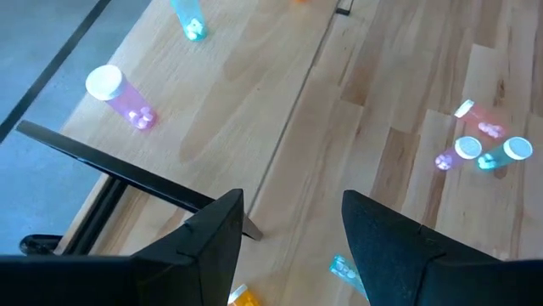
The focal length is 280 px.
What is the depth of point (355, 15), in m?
0.470
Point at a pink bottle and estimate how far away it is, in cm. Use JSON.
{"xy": [110, 87], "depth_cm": 19.2}
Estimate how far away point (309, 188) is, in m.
0.375
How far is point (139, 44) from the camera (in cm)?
28.4
